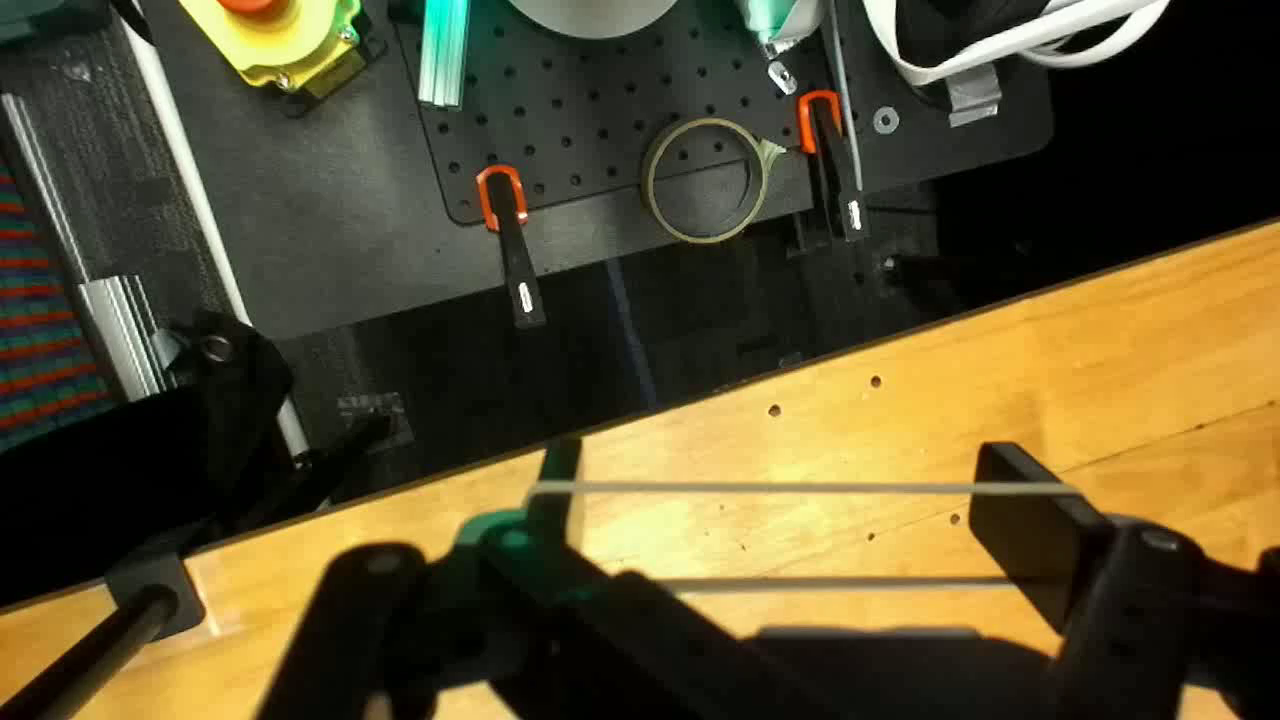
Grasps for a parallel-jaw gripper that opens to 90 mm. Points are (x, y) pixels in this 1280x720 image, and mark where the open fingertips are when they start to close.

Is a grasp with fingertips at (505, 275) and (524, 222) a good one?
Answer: No

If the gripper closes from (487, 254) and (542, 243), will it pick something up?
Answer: Yes

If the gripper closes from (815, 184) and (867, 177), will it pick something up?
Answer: Yes

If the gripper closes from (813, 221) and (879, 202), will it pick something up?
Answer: Yes

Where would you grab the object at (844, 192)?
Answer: [[811, 175], [867, 163]]

